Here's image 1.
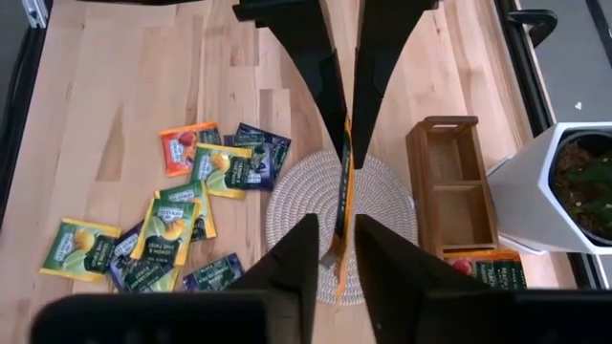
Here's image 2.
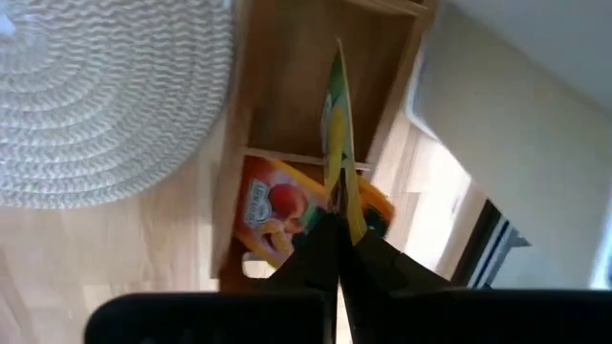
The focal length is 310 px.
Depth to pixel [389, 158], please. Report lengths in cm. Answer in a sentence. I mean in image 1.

Its depth is about 43.5 cm.

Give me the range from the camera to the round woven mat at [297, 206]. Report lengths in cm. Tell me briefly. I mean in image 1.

Close to 40.0 cm.

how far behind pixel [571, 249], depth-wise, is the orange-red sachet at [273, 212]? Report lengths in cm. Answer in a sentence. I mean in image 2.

Depth difference is 6.9 cm.

